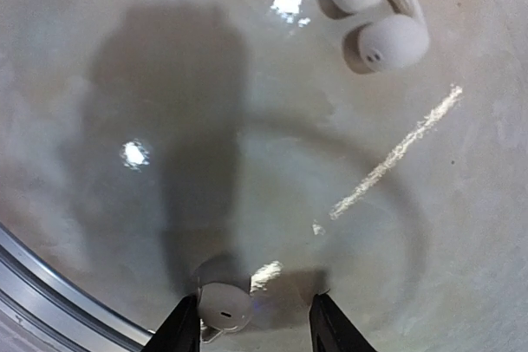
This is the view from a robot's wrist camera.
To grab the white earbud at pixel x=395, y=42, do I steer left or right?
Should be right.
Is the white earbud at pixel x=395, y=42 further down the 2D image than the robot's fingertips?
No.
